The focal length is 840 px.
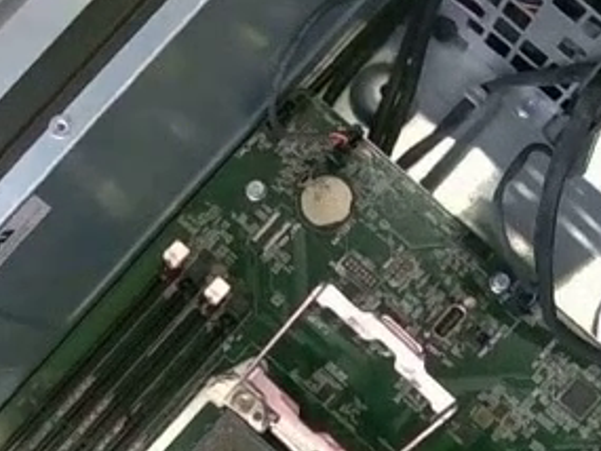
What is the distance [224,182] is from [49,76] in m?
0.153

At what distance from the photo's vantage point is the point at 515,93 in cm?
35.2

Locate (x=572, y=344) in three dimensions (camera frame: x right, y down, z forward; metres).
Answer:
(0.101, 0.045, 0.312)

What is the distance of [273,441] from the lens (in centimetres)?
30.8

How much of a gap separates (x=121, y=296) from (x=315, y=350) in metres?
0.078

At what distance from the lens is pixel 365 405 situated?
0.316m

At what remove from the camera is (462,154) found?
351mm

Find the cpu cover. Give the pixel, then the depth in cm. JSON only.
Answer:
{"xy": [363, 371], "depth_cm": 31.9}

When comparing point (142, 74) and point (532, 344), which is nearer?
point (142, 74)

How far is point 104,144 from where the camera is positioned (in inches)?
7.81

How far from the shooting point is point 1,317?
0.825 ft

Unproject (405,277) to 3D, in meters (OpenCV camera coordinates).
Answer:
(0.041, 0.021, 0.326)

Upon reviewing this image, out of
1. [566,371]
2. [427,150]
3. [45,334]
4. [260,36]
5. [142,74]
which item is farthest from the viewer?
[427,150]

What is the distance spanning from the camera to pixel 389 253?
0.328m

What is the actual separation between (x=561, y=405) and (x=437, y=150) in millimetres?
113

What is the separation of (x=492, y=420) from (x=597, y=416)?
40mm

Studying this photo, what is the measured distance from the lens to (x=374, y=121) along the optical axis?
1.145 feet

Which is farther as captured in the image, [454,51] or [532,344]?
[454,51]
